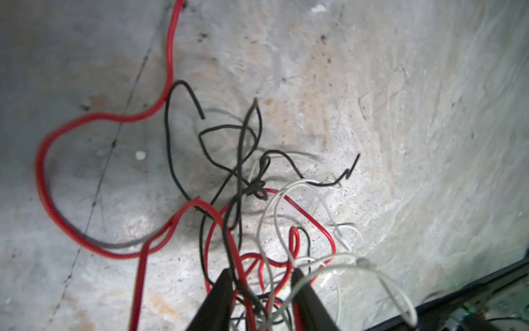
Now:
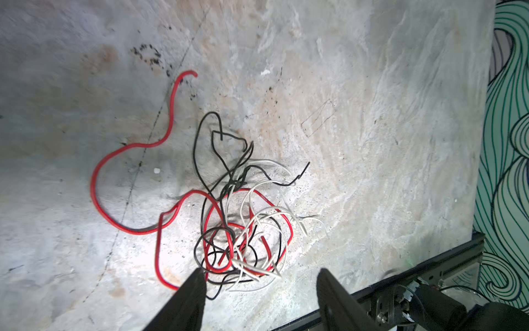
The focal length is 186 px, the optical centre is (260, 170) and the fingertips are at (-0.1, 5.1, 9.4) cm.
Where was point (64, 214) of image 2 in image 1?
out of view
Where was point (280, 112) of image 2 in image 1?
[333, 77]
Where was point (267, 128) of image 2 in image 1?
[311, 100]
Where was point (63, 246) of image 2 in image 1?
out of view
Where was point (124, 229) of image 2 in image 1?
[89, 244]
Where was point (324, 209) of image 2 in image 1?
[372, 220]
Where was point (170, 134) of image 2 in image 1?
[164, 100]
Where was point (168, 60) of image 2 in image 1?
out of view
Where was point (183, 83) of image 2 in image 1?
[187, 11]
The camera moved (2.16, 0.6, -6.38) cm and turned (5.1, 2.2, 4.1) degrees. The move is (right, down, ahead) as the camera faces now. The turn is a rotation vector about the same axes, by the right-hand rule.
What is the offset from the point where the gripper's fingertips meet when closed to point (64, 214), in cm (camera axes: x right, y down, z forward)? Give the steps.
Same point in image 1: out of view, so can't triangulate
Depth by eye ≈ 14.3 cm
Right of the camera ≈ -15.2 cm
Down from the camera ≈ 3.2 cm
Offset = (right, down, depth) - fingertips = (-15.2, 3.2, 14.3) - (-0.1, 5.1, 9.4) = (-15.1, -1.9, 4.9) cm
Is that point where the fingertips would close? no
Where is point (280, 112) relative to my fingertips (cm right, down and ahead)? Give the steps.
Same point in image 1: (333, 77)
Lens distortion: small
With the camera's turn undone = (333, 77) rotated by (-5.1, -2.2, -4.1) degrees = (316, 94)
Shift in x = 316 - 280 = 36 px
Pixels from centre = 316 - 260 = 56 px
Depth = (focal length · move right - pixels from centre · move ahead) / shift = (186 · 2.16 - 56 · (-6.38)) / 36 = (401.76 - (-357.28)) / 36 = 759.04 / 36 = 21.1 cm
Right of the camera ≈ 2.3 cm
Down from the camera ≈ -6.1 cm
Offset = (right, down, depth) - fingertips = (2.3, -6.1, 21.1) - (-0.1, 5.1, 9.4) = (2.4, -11.2, 11.7) cm
Is that point where the fingertips would close? no
